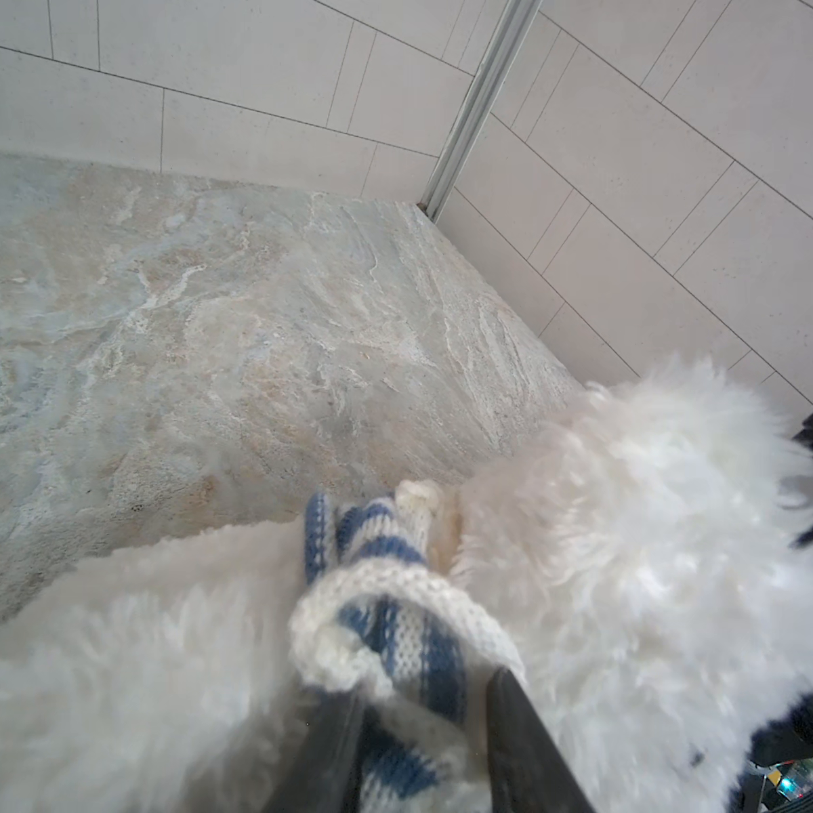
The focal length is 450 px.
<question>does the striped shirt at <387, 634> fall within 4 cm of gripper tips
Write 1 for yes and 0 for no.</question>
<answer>1</answer>
